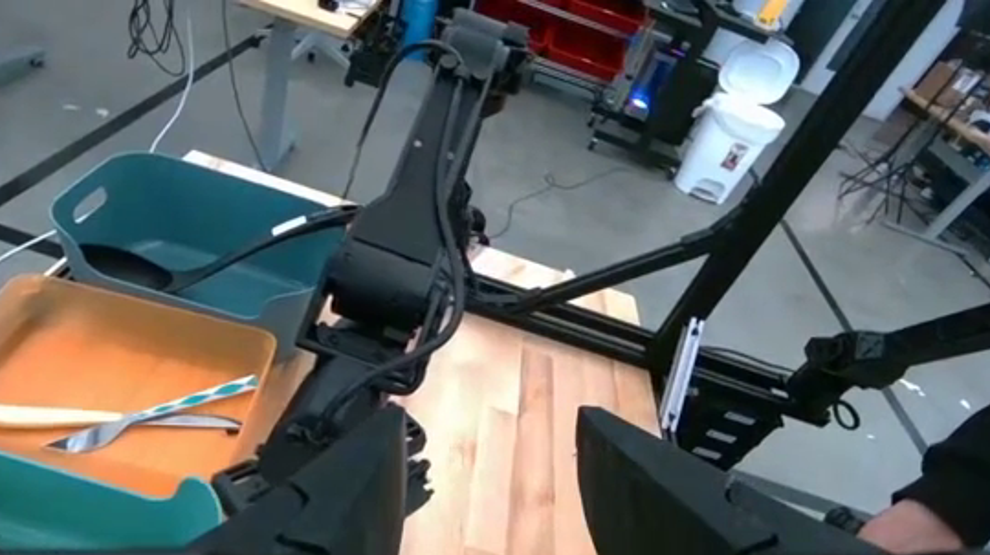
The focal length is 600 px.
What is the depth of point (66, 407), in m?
0.547
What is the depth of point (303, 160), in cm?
278.9
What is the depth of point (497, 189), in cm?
316.7
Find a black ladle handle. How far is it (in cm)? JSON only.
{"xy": [330, 218], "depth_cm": 67.3}
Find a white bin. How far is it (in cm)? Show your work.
Location: (737, 129)
Endpoints: (710, 200), (749, 104)
Size in the image = √((749 − 710)² + (200 − 104)²) = 104 px
Actual size ≈ 60.6 cm
Depth = focal length × actual size ÷ size in the image = 600 × 60.6 ÷ 104 = 349.6 cm
